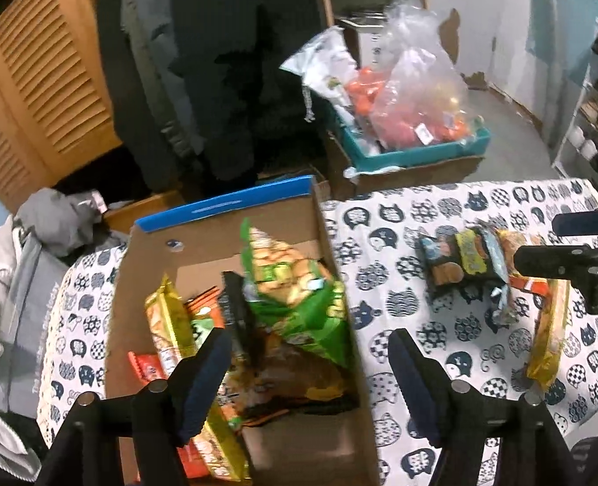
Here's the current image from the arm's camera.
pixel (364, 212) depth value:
363mm
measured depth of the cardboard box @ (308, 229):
347mm
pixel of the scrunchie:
Scrunchie not visible
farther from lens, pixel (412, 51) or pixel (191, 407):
Pixel (412, 51)
